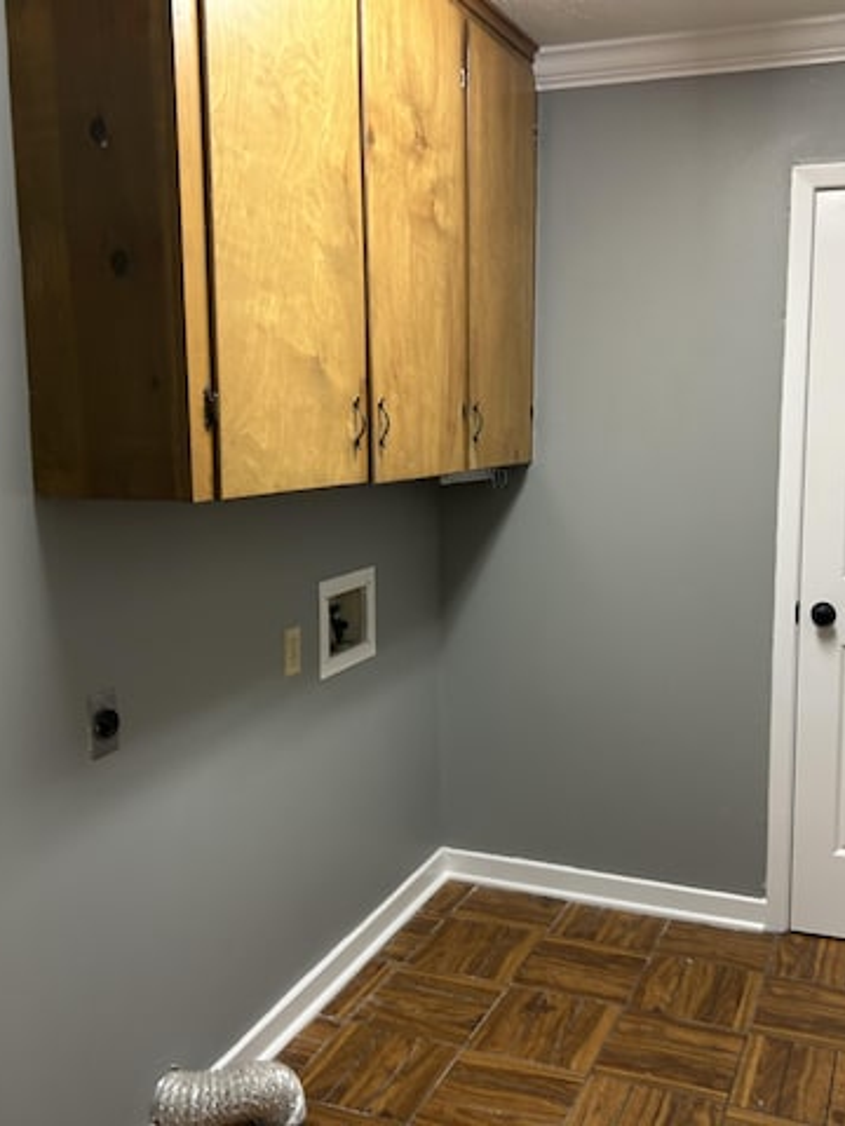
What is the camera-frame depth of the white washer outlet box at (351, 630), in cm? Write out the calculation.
Edges: (373, 567), (322, 679)
True size across the line of sight ≈ 31.4 cm
Size in the image = √((373 − 322)² + (679 − 567)²) = 123 px
Focal length ≈ 1060 px
Distance = focal length × true size ÷ size in the image = 1060 × 31.4 ÷ 123 = 270.6 cm
